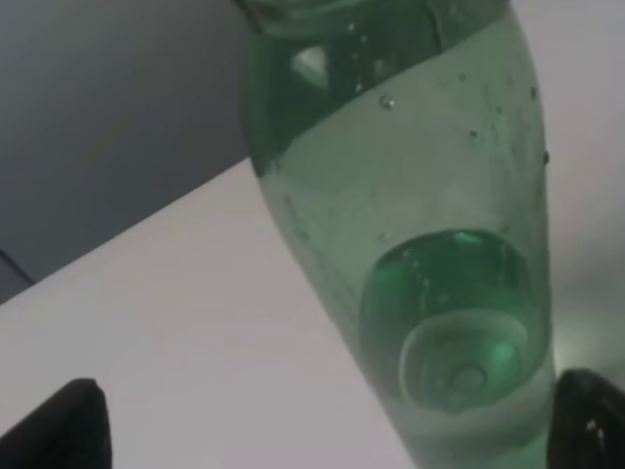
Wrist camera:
> How far is pixel (x=122, y=314) from where the picture was taken, in cm? Reply in plain English.
About 34.7 centimeters.
> Find the depth of pixel (x=462, y=155). Measure in cm. Reply in plain English.
Roughly 13.6 centimeters.
> In the actual world, pixel (x=462, y=155) is how far from pixel (x=216, y=368), in cm? Reply in plain English.
Around 20.1 centimeters.
> Seen from the camera, which is farther off, pixel (x=370, y=436) or pixel (x=216, y=368)? Reply in plain English.
Pixel (x=216, y=368) lies farther out.
> When you look at this photo, can you tell me which of the two, pixel (x=555, y=18) or pixel (x=306, y=212), is positioned farther away from the camera that took it? Reply in plain English.
Pixel (x=555, y=18) lies farther out.
> What's the depth of pixel (x=582, y=235) in this frame, in cm? Reply in plain English.
Roughly 29.2 centimeters.
